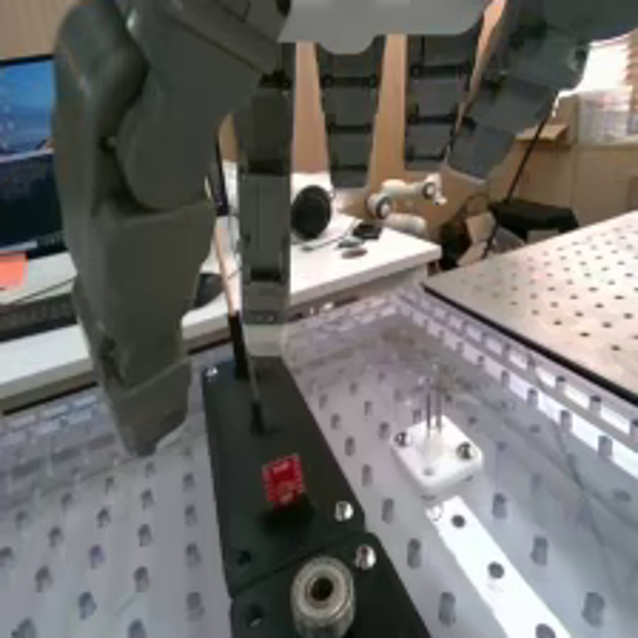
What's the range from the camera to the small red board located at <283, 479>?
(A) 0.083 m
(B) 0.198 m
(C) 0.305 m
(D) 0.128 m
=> B
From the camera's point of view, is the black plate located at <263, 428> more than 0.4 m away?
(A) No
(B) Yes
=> A
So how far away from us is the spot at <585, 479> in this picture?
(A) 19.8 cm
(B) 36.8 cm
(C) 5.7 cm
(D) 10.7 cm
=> A
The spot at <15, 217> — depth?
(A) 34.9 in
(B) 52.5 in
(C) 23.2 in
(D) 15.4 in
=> A
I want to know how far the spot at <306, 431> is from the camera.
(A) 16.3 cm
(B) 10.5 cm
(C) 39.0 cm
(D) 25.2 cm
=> D
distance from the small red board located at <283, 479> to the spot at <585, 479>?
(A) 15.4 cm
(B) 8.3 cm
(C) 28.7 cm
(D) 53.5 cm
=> A
